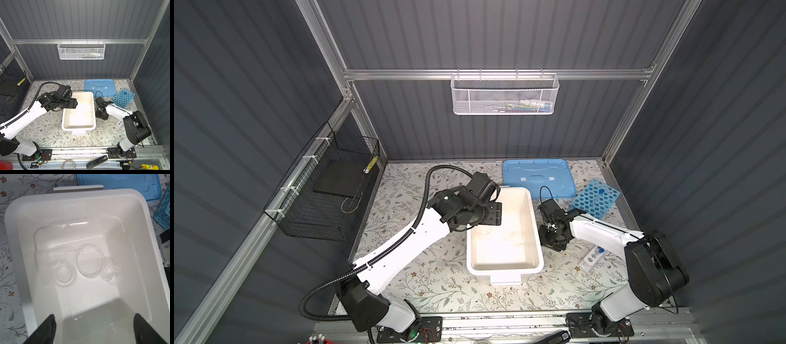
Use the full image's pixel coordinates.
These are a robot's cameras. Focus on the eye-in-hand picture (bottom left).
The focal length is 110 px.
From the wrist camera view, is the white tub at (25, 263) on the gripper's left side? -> Yes.
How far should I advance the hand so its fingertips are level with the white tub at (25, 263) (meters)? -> 0.067
